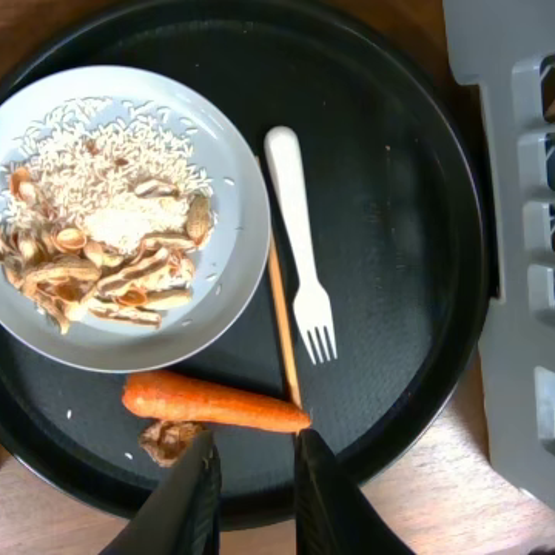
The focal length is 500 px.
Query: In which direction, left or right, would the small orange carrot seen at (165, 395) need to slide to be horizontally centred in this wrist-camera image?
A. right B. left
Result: A.
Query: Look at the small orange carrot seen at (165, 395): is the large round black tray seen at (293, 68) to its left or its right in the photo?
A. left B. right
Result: B.
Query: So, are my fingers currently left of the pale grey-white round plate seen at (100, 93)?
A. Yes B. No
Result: B.
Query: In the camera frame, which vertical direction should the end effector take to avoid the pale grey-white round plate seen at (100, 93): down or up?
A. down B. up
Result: A.
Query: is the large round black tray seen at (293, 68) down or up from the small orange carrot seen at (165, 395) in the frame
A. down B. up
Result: B.
